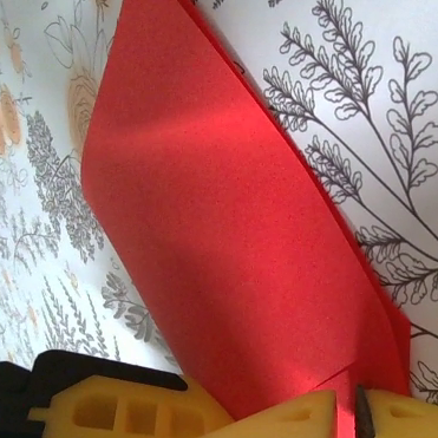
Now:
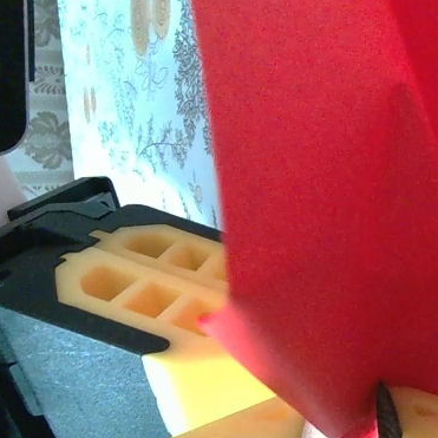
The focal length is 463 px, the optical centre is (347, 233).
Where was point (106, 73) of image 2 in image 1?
out of view
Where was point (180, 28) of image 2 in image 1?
[29, 139]
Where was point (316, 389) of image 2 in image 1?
moved
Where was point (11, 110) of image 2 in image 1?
out of view
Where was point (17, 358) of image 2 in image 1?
out of view
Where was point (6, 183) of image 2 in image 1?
out of view
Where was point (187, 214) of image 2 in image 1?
[68, 296]
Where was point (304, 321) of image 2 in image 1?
moved
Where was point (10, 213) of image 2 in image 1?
out of view
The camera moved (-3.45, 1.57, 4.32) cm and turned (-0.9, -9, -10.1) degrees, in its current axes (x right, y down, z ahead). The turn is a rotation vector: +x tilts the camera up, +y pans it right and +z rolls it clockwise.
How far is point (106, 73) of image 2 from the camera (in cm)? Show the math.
Same point in image 1: out of view, so can't triangulate
Depth by eye ≈ 32.9 cm
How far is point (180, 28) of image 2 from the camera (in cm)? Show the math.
Same point in image 1: (29, 139)
Lens distortion: too large to triangulate
Depth by eye ≈ 19.3 cm
